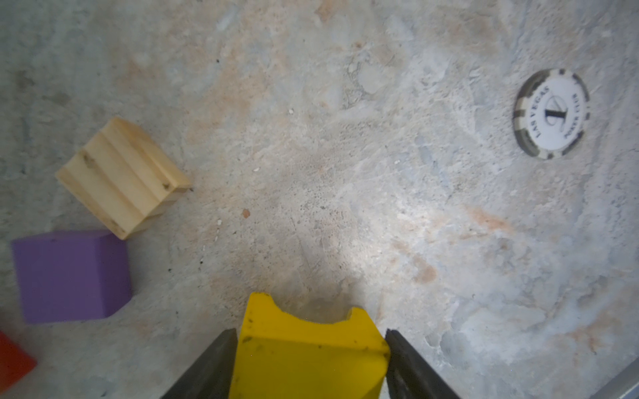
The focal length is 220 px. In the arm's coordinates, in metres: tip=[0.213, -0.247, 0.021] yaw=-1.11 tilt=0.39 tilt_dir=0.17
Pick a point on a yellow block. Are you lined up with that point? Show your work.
Yellow block: at (311, 352)
Spot straight below the gripper: (306, 342)
Offset right in the picture ~ 0.000 m
Offset up in the picture ~ 0.008 m (measured parallel to the ground, though from here the point appears below the landing spot)
Picture right, in the arm's axes = (cos(yaw), sin(yaw)) = (cos(-1.11), sin(-1.11)) = (0.445, -0.896)
Picture up, in the arm's axes = (-sin(yaw), cos(yaw)) = (0.896, 0.445)
Move = offset right * picture right + offset up * picture up = 0.000 * (0.445, -0.896) + 0.008 * (0.896, 0.445) = (0.007, 0.004) m
New position = tip + move = (0.213, -0.247) + (0.007, 0.004) = (0.220, -0.243) m
Length of the move = sqrt(0.007**2 + 0.004**2) = 0.008 m
Lined up (within 0.02 m)? 0.008 < 0.02, so yes
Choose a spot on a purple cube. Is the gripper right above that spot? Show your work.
Purple cube: at (72, 276)
Spot straight below the gripper: (306, 342)
Offset right in the picture ~ -0.086 m
Offset up in the picture ~ 0.031 m
Picture right, in the arm's axes = (cos(yaw), sin(yaw)) = (cos(-1.11), sin(-1.11)) = (0.445, -0.896)
Picture up, in the arm's axes = (-sin(yaw), cos(yaw)) = (0.896, 0.445)
Move = offset right * picture right + offset up * picture up = -0.086 * (0.445, -0.896) + 0.031 * (0.896, 0.445) = (-0.010, 0.091) m
New position = tip + move = (0.213, -0.247) + (-0.010, 0.091) = (0.203, -0.156) m
Length of the move = sqrt((-0.010)**2 + 0.091**2) = 0.092 m
Lined up (within 0.02 m)? 0.092 >= 0.02, so no
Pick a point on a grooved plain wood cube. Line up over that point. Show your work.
Grooved plain wood cube: at (120, 176)
Spot straight below the gripper: (306, 342)
Offset right in the picture ~ -0.067 m
Offset up in the picture ~ 0.065 m
Picture right, in the arm's axes = (cos(yaw), sin(yaw)) = (cos(-1.11), sin(-1.11)) = (0.445, -0.896)
Picture up, in the arm's axes = (-sin(yaw), cos(yaw)) = (0.896, 0.445)
Move = offset right * picture right + offset up * picture up = -0.067 * (0.445, -0.896) + 0.065 * (0.896, 0.445) = (0.028, 0.089) m
New position = tip + move = (0.213, -0.247) + (0.028, 0.089) = (0.241, -0.158) m
Length of the move = sqrt(0.028**2 + 0.089**2) = 0.093 m
Lined up before moving (within 0.02 m)? 0.093 >= 0.02, so no
